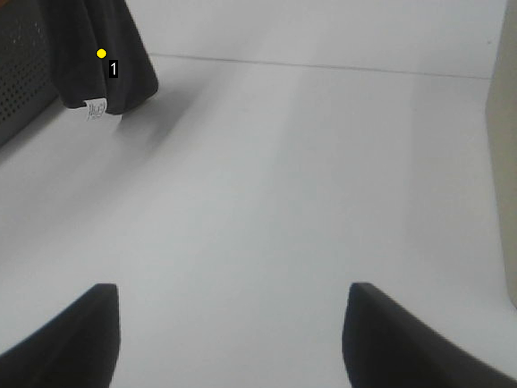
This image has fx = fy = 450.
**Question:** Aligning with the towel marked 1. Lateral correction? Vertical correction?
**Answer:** Translate 13.5 cm left and 4.5 cm up.

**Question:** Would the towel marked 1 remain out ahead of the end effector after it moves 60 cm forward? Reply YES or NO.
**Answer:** NO

